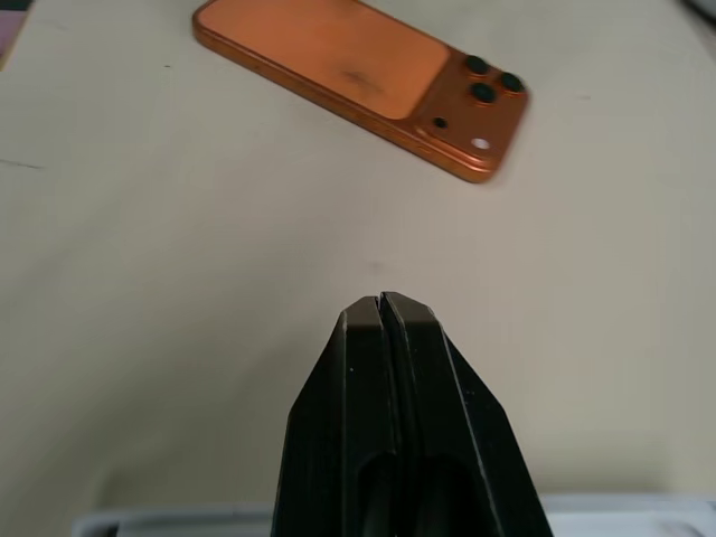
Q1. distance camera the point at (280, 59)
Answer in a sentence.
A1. Its depth is about 19.8 cm.

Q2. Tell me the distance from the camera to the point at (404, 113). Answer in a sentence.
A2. The point at (404, 113) sits about 19.6 cm away.

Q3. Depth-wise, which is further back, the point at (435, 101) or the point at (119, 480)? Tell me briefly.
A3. Probably the point at (435, 101).

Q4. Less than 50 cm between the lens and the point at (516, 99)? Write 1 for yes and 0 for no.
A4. 1

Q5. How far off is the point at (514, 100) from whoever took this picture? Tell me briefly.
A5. 21.3 cm from the camera.

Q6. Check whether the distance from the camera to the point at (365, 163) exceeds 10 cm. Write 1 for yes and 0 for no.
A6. 1

